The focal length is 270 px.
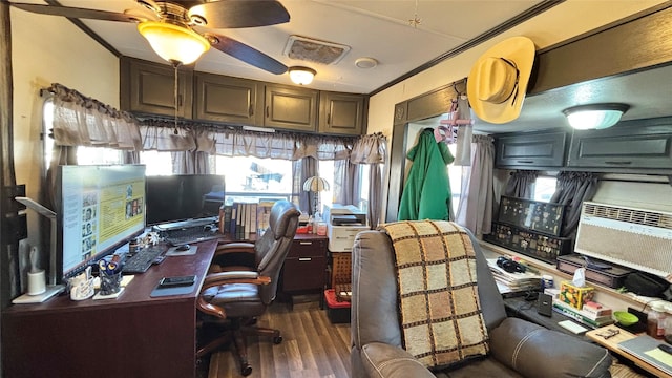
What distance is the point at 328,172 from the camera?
335cm

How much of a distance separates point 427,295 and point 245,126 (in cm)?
236

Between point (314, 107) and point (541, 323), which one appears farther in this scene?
point (314, 107)

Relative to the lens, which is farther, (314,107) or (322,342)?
(314,107)

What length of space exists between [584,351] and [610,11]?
4.57ft

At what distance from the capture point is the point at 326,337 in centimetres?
233

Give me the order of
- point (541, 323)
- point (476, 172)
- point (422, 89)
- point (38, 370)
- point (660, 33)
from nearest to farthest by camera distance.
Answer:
1. point (660, 33)
2. point (38, 370)
3. point (541, 323)
4. point (422, 89)
5. point (476, 172)

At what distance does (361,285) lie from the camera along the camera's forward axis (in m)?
1.35

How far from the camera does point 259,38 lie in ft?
6.02

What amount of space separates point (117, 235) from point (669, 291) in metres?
3.27

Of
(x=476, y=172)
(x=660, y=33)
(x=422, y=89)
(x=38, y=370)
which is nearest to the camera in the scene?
(x=660, y=33)

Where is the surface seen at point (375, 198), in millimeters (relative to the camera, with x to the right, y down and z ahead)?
(423, 107, 2912)

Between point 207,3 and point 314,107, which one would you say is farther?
point 314,107

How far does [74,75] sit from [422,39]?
2.21 meters

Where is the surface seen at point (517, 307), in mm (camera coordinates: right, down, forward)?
(1158, 755, 1732)

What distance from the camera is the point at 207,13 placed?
3.65 ft

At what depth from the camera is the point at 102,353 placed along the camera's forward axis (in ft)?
4.25

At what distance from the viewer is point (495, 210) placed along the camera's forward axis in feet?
9.04

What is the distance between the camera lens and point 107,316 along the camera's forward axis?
1281 mm

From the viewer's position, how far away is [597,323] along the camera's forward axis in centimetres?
150

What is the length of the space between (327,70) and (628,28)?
6.11 ft

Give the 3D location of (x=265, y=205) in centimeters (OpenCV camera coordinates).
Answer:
(-73, 17, 279)

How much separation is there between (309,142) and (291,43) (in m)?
1.36
